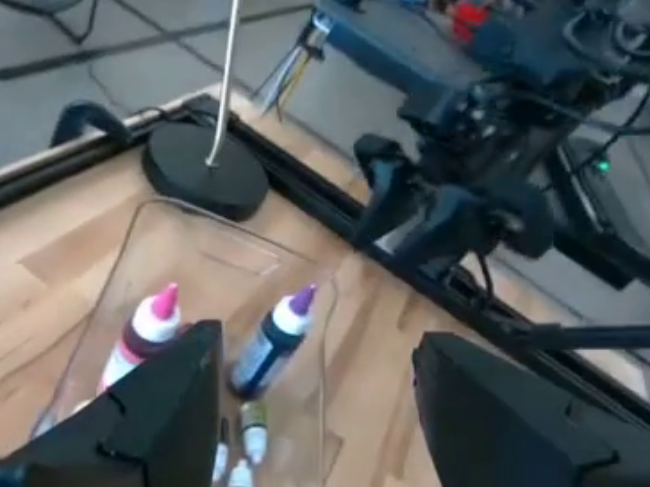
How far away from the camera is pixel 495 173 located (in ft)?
1.58

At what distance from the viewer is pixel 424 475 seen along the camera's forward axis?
1.766ft

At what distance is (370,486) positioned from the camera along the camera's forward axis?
494 millimetres

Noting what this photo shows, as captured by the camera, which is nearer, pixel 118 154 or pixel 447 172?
pixel 447 172

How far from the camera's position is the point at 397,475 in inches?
20.46

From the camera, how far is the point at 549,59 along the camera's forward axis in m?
0.45

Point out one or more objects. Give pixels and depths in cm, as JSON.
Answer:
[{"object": "bottles", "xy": [150, 323], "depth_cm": 35.3}]

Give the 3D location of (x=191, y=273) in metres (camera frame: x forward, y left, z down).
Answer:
(0.574, 0.135, 0.031)

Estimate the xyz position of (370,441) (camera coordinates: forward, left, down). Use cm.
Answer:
(53.4, -4.0, 18.2)

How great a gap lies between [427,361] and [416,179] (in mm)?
415

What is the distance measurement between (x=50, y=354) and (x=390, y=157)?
325mm

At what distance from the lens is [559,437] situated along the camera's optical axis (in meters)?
0.07

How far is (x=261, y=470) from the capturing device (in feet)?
1.46

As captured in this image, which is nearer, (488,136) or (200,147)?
(488,136)

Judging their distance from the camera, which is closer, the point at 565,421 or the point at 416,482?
the point at 565,421

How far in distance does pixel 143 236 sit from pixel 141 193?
73 mm

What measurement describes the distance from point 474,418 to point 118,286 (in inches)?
18.51

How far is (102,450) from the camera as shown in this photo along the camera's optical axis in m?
0.06
